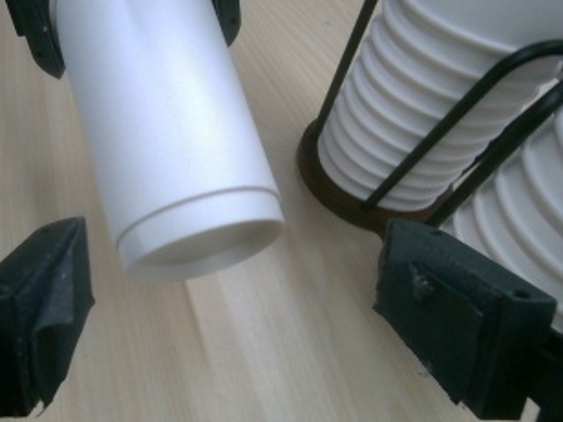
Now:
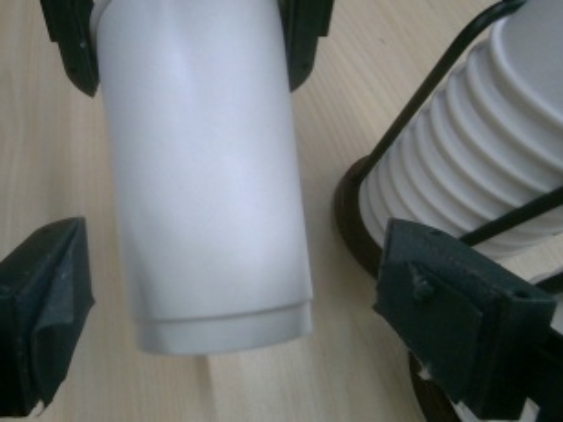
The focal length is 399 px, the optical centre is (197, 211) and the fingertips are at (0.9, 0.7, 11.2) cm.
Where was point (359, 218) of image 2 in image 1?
[319, 167]
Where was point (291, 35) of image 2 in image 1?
out of view
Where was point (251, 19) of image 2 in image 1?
out of view
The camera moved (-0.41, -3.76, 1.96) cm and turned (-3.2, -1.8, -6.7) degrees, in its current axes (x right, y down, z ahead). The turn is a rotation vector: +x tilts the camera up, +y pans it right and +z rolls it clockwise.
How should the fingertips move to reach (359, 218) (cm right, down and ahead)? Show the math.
In image 1: (319, 167)
Lens distortion: small
Without the rotation = (319, 167) rotated by (3.2, 1.8, 6.7) degrees = (339, 159)
Shift in y = 159 − 218 = -59 px
Pixels from centre = 159 − 211 = -52 px
Depth = (focal length × move down − pixels from centre × move ahead) ÷ shift = (399 × (-3.76) − (-52) × 1.96) ÷ (-59) = (-1500.24 − (-101.92)) ÷ (-59) = -1398.32 ÷ (-59) = 23.7 cm
Right of the camera = (x − centre x) × depth ÷ focal length = (359 − 197) × 23.7 ÷ 399 = 9.6 cm
Down from the camera = (y − centre y) × depth ÷ focal length = (218 − 211) × 23.7 ÷ 399 = 0.4 cm
From the fingertips = (right, down, depth) − fingertips = (9.6, 0.4, 23.7) − (0.9, 0.7, 11.2) = (8.7, -0.3, 12.5) cm
Would the fingertips close on that exact spot? no
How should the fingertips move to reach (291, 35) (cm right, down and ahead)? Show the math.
In image 1: out of view, so can't triangulate
Depth ≈ 13.4 cm
Right of the camera = (x − centre x) × depth ÷ focal length = (291 − 197) × 13.4 ÷ 399 = 3.2 cm
Down from the camera = (y − centre y) × depth ÷ focal length = (35 − 211) × 13.4 ÷ 399 = -5.9 cm
From the fingertips = (right, down, depth) − fingertips = (3.2, -5.9, 13.4) − (0.9, 0.7, 11.2) = (2.3, -6.6, 2.2) cm
Would the fingertips close on that exact spot? no
